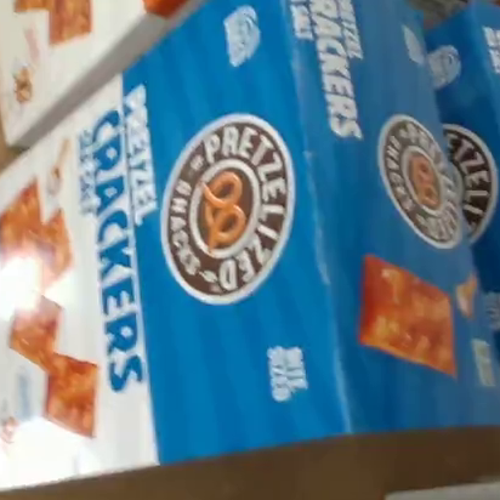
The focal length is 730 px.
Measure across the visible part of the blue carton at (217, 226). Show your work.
Actual span: about 13.8 cm
Edges: (191, 17), (246, 449)
Apparent span = sqrt((246 - 191)^2 + (449 - 17)^2) = 435 px
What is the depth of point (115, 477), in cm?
36.5
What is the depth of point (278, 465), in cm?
43.5
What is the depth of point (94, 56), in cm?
31.9
